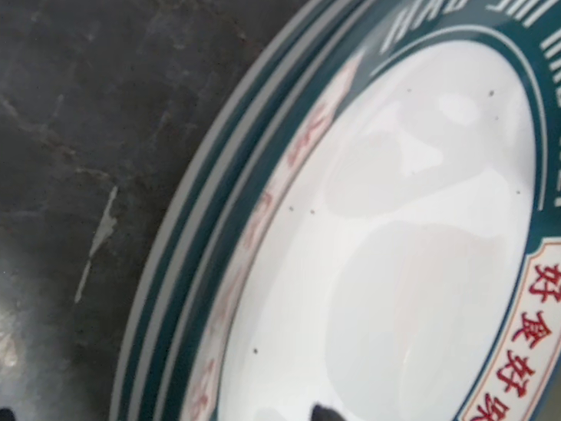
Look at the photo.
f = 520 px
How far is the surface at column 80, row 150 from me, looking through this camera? 9.9 cm
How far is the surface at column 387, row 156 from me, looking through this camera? 14.6 cm
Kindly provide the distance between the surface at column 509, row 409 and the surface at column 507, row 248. 6.3 cm
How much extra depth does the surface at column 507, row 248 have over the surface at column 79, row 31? 12.5 cm
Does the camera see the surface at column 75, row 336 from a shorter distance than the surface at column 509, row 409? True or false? true
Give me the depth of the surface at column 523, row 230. 21.8 cm
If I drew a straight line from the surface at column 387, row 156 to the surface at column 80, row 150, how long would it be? 8.2 cm
